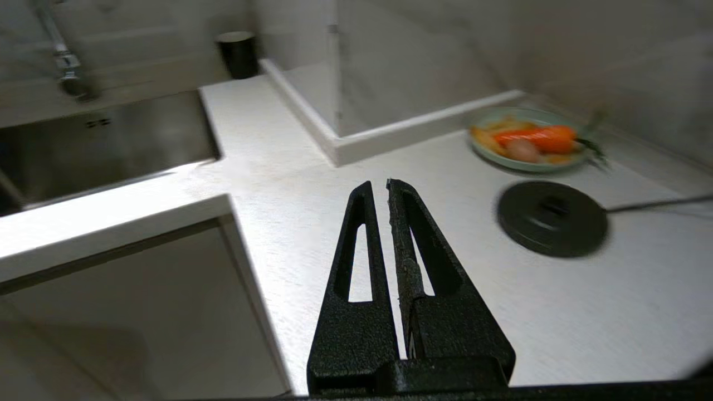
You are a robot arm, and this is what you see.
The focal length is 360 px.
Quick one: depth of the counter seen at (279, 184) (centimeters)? Around 54.5 centimeters.
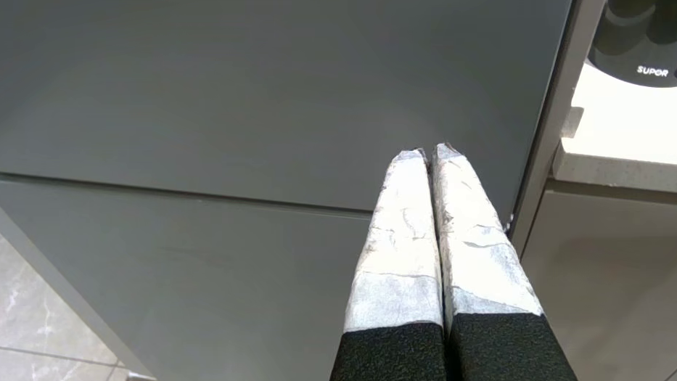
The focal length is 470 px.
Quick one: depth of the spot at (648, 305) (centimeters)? Around 60.4 centimeters.
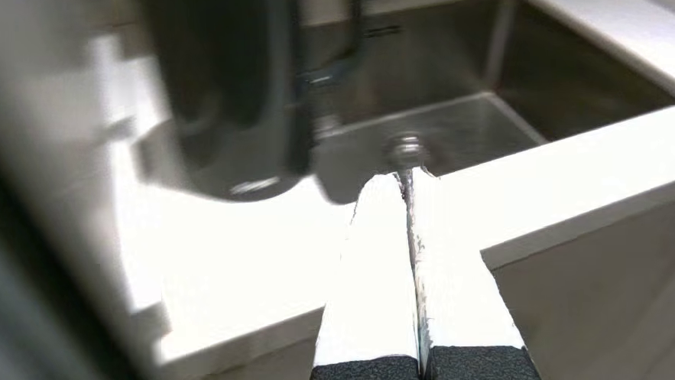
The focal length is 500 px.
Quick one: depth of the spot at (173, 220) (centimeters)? Around 48.0 centimeters.
